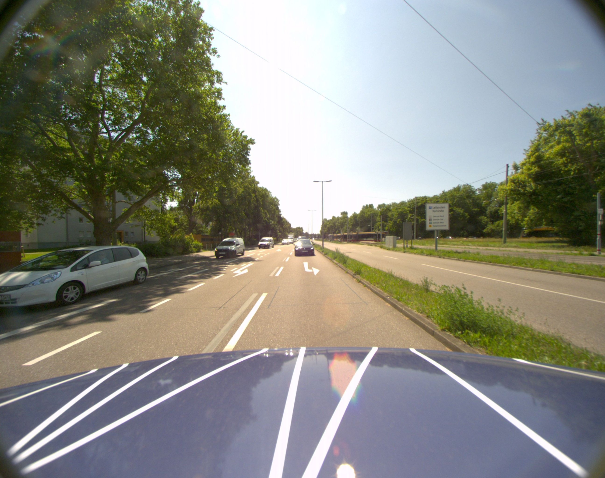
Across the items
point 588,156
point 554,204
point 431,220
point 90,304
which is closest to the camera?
point 90,304

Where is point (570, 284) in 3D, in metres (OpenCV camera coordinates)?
(9.32, 1.51, 7.42)

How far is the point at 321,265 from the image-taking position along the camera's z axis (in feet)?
42.2

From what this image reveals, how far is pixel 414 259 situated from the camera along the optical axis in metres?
16.2

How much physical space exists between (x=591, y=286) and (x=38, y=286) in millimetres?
16195

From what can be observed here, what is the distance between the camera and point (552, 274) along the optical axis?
9000 mm

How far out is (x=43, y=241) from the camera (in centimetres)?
3736

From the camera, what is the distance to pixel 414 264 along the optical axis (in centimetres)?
1295

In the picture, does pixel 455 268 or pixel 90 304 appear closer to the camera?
pixel 90 304

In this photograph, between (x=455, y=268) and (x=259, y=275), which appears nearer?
(x=259, y=275)

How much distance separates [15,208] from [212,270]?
19.4 metres

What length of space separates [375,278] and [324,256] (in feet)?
32.6

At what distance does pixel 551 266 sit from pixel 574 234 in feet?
73.2

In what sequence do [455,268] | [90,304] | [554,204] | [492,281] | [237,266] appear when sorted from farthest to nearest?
[554,204]
[237,266]
[455,268]
[492,281]
[90,304]

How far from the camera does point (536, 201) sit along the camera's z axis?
23752 millimetres

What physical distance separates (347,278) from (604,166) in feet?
94.4

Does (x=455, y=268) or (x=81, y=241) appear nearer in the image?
(x=455, y=268)

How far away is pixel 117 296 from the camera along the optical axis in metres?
6.90

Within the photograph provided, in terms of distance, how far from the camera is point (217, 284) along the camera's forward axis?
815 cm

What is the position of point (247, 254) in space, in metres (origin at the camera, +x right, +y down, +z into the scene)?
(-6.22, 1.44, 23.58)

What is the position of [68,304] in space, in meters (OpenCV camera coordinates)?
(-6.09, 1.64, 5.50)

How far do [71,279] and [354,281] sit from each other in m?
8.31

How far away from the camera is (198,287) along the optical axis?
7.85 metres
